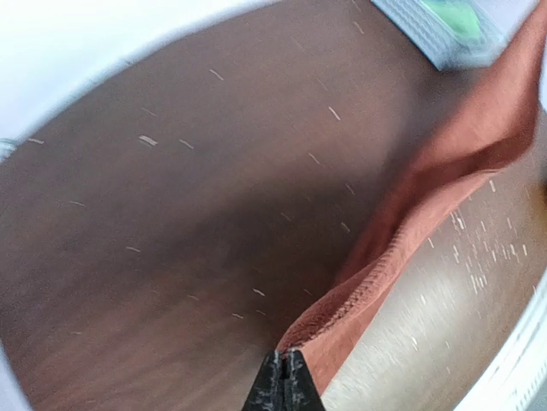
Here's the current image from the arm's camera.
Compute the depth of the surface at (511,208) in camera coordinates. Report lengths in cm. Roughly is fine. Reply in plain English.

Measured from the camera, the surface at (511,208) is 36 centimetres away.

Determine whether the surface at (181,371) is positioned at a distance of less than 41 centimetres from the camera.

Yes.

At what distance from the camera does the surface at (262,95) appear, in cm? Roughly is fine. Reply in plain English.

The range from the camera to the surface at (262,95) is 38 centimetres.

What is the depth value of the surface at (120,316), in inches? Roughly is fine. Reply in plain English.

The distance between the lens and the surface at (120,316) is 11 inches.

